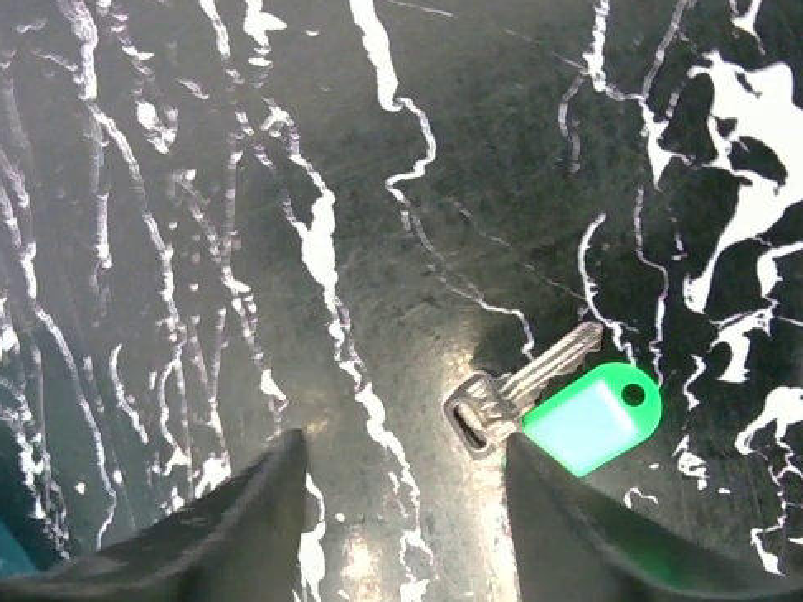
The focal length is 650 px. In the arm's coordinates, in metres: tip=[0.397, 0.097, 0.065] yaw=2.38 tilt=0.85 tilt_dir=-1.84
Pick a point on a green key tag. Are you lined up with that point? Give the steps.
Green key tag: pixel (607, 412)
Where the gripper would land if it went straight down: (479, 408)
Error right in the picture ~ 0.036 m
Error up in the picture ~ 0.003 m
Picture right, in the arm's axes = (cos(yaw), sin(yaw)) = (cos(2.38), sin(2.38)) = (-0.724, 0.690)
Picture up, in the arm's axes = (-sin(yaw), cos(yaw)) = (-0.690, -0.724)
Move = error right * picture right + error up * picture up = 0.036 * (-0.724, 0.690) + 0.003 * (-0.690, -0.724) = (-0.028, 0.023) m
New position = tip + move = (0.397, 0.097) + (-0.028, 0.023) = (0.369, 0.120) m
Length of the move = sqrt((-0.028)**2 + 0.023**2) = 0.036 m
Lined up (within 0.02 m)? 0.036 >= 0.02, so no
